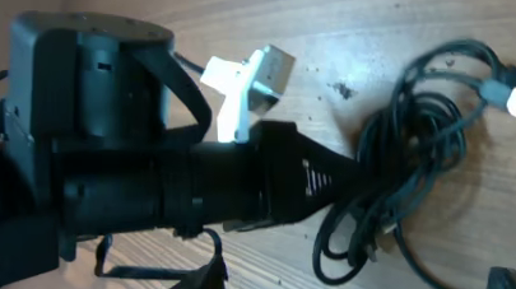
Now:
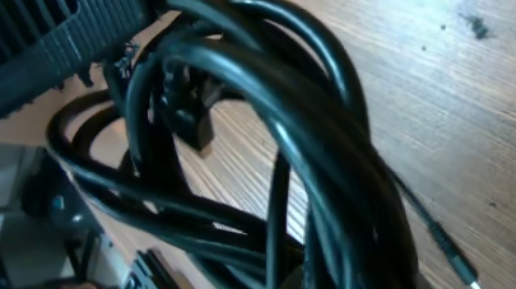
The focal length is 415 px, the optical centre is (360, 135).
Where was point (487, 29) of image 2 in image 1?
[349, 90]
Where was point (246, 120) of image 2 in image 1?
hidden
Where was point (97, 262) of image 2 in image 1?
out of view
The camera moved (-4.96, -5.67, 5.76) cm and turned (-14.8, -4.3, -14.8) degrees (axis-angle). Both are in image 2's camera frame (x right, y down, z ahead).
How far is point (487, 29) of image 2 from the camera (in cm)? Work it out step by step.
In image 1: (349, 90)
Lens distortion: small
Corrected for the turn = (349, 90) rotated by (14.8, 4.3, 14.8) degrees = (407, -20)
Parallax in x = 407 - 487 = -80 px
Pixels from centre = 407 - 360 = 47 px
Depth = (focal length × move right - pixels from centre × move ahead) / parallax = (415 × (-4.96) - 47 × 5.76) / (-80) = (-2058.4 - 270.72) / (-80) = -2329.12 / (-80) = 29.1 cm
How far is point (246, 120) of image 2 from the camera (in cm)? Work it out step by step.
In image 1: hidden, so can't triangulate
Depth by eye ≈ 44.1 cm
